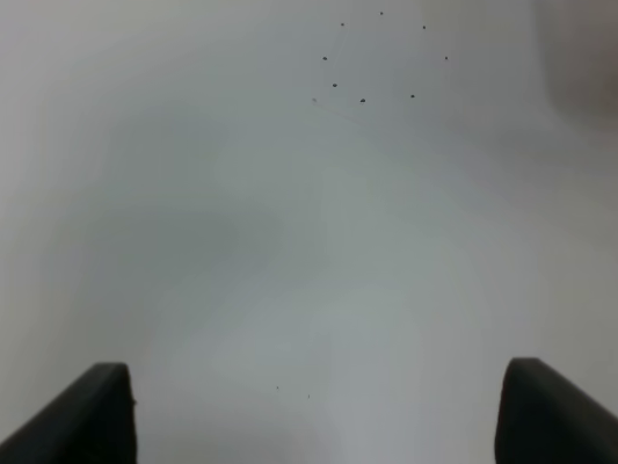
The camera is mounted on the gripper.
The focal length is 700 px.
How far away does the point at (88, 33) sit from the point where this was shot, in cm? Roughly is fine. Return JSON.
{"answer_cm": 52}
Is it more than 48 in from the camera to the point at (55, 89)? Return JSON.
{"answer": false}
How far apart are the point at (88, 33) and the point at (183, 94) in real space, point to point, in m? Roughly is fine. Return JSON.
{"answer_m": 0.10}
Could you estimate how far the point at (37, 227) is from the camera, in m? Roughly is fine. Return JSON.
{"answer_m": 0.42}
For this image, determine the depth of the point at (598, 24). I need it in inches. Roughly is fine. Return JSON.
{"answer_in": 20}
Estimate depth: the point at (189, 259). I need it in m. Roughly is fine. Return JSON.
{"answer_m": 0.41}
